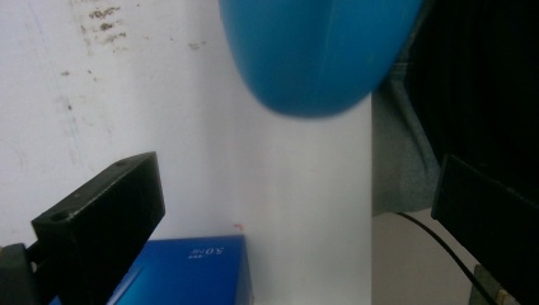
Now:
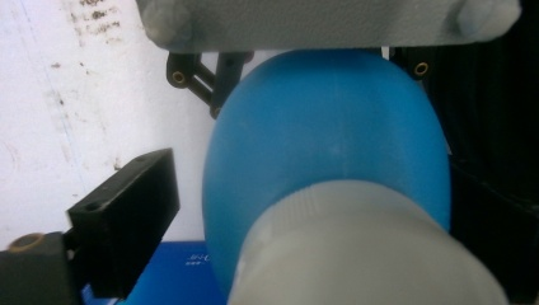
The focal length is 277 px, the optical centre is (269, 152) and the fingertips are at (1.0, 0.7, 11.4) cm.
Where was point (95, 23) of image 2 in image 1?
[103, 34]
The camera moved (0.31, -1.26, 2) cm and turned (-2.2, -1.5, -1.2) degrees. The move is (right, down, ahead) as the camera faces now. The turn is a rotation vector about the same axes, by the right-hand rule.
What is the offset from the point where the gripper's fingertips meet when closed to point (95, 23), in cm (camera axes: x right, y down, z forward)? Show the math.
Match in image 1: (103, 34)
Lens distortion: small
With the camera's turn undone = (103, 34) rotated by (2.2, 1.5, 1.2) degrees = (113, 20)
Shift in x = 113 − 95 = 18 px
Pixels from centre = 113 − 269 = -156 px
Depth = (focal length × move right − pixels from centre × move ahead) ÷ shift = (277 × 0.31 − (-156) × 2) ÷ 18 = (85.87 − (-312)) ÷ 18 = 397.87 ÷ 18 = 22.1 cm
Right of the camera ≈ -14.0 cm
Down from the camera ≈ -10.4 cm
Offset = (right, down, depth) − fingertips = (-14.0, -10.4, 22.1) − (1.0, 0.7, 11.4) = (-15.0, -11.1, 10.7) cm
Would the fingertips close on that exact spot? no
